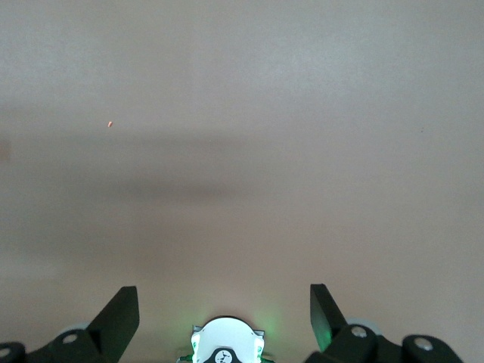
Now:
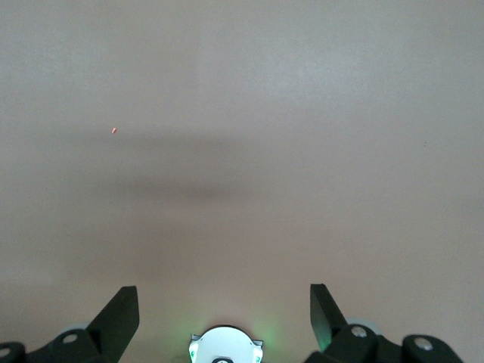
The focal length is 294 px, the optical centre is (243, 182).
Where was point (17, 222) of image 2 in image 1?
[18, 218]
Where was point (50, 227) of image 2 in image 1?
[50, 222]
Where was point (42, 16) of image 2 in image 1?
[34, 10]
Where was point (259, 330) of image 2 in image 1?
[260, 321]
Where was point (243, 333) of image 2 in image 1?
[244, 323]
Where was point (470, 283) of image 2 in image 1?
[470, 270]
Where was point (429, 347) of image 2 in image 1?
on the gripper
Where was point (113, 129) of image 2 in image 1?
[109, 123]
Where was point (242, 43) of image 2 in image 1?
[235, 32]
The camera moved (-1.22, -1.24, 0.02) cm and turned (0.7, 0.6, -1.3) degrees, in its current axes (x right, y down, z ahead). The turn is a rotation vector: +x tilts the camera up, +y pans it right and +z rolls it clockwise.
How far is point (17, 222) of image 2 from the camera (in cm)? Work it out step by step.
Same point in image 1: (18, 218)
Lens distortion: small
Without the rotation = (18, 218) rotated by (-0.7, -0.6, 1.3) degrees = (12, 217)
Parallax in x = 12 - 17 = -5 px, too small to triangulate
Estimated depth ~ 69.1 cm
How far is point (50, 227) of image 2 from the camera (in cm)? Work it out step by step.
Same point in image 1: (50, 222)
Lens distortion: small
Without the rotation = (50, 222) rotated by (-0.7, -0.6, 1.3) degrees = (44, 221)
Parallax in x = 44 - 50 = -6 px, too small to triangulate
Estimated depth ~ 69.0 cm
